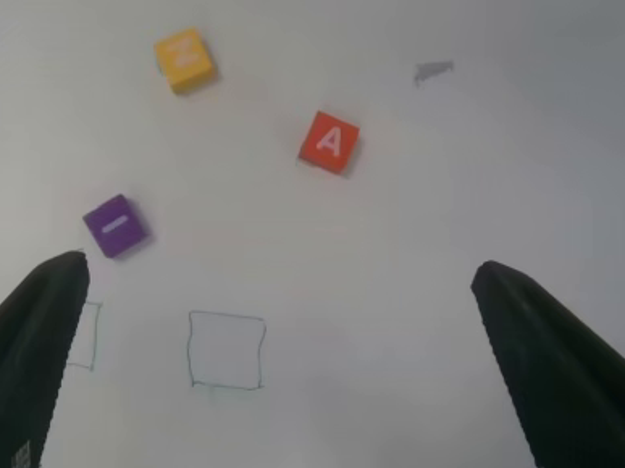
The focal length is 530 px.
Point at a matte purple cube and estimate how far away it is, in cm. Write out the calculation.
Pixel: (112, 220)
Endpoints: (102, 204), (128, 248)
Apparent size = sqrt((128 - 102)^2 + (248 - 204)^2) = 51 px
Real size: about 3.2 cm
Depth = focal length * real size / apparent size = 530 * 3.2 / 51 = 33.3 cm
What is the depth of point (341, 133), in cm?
33.5
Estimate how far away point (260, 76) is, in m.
0.35
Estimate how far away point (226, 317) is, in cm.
34.7
